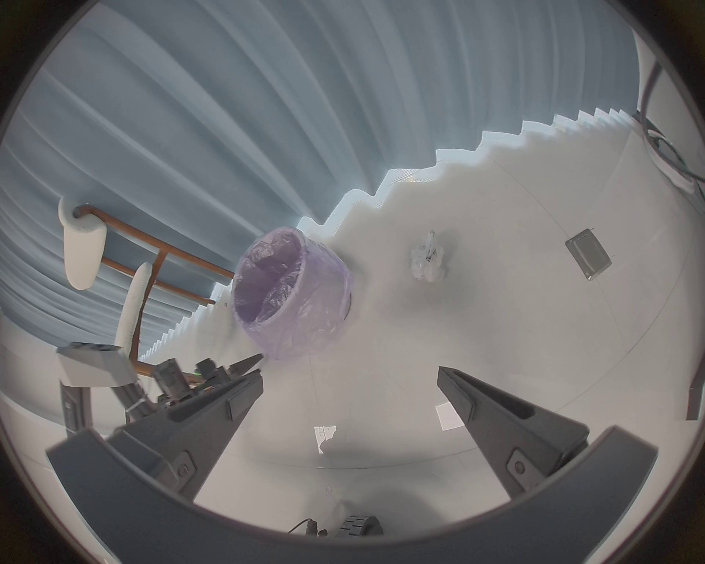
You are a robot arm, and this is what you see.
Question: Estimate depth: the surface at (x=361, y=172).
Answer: 53.9 centimetres or so.

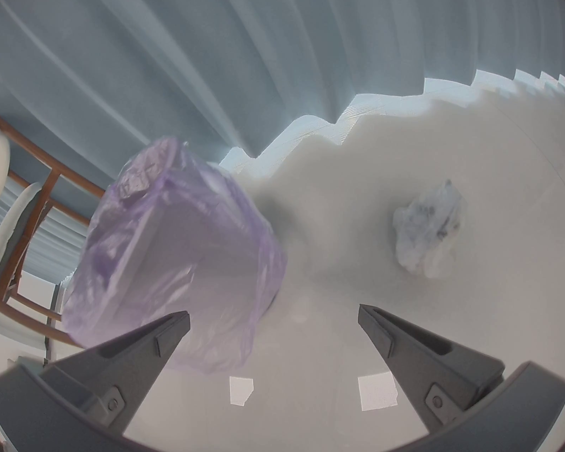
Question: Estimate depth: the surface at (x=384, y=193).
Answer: 29.3 centimetres or so.

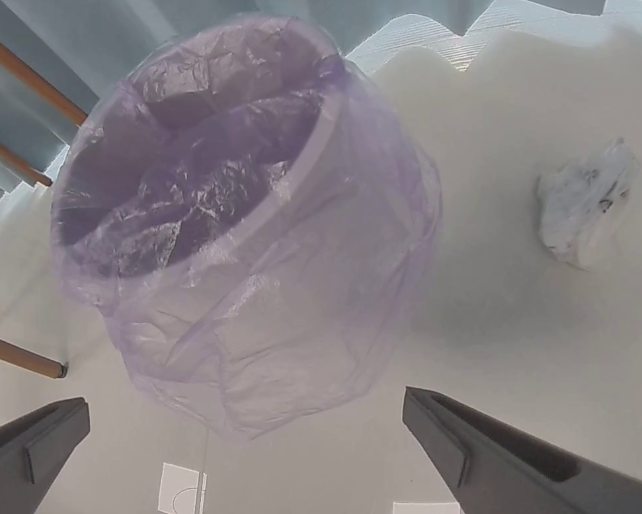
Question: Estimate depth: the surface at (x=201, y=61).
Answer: 24.1 centimetres or so.

